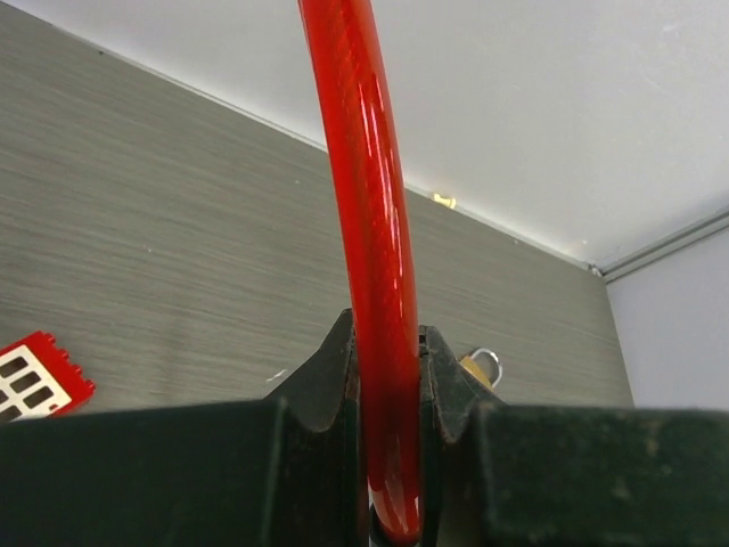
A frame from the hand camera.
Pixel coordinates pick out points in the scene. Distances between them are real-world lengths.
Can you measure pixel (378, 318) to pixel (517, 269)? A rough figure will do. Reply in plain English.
Roughly 78 cm.
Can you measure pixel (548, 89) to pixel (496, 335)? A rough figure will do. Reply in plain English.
Roughly 35 cm.
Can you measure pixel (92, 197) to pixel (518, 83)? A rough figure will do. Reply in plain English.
Roughly 50 cm.
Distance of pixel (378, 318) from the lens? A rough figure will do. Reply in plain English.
Roughly 9 cm from the viewpoint.
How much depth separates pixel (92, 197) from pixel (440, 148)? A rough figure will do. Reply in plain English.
by 22 cm
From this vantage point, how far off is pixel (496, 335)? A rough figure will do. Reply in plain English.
73 cm.
